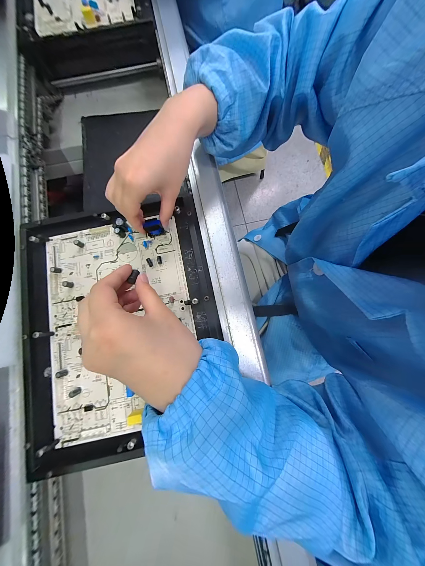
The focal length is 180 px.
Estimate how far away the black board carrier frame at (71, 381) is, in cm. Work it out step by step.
Edges: (113, 210), (113, 463)
Real span ≈ 34.5 cm
Span in pixels = 463 − 210 = 253 px
Depth = focal length × real span ÷ span in pixels = 180 × 34.5 ÷ 253 = 24.5 cm
